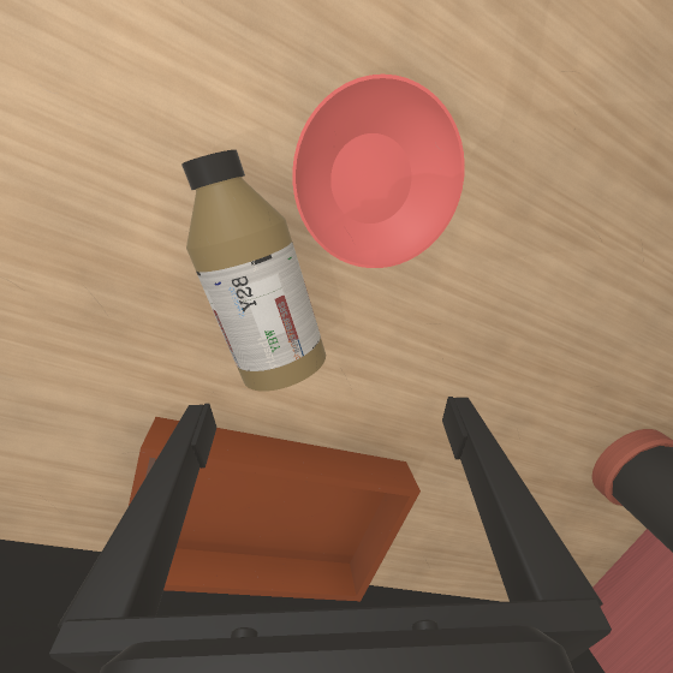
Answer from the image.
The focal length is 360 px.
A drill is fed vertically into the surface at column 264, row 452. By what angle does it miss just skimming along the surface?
0 degrees

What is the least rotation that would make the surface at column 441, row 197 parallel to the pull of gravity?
45 degrees

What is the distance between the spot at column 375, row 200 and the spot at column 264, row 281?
0.099 m

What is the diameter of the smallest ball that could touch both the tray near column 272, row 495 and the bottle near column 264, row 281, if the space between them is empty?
0.066 m

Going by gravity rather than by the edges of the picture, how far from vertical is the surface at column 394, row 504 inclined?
0 degrees

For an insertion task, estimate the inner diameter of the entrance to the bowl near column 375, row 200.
0.101 m

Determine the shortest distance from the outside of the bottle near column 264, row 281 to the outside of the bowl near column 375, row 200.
0.009 m

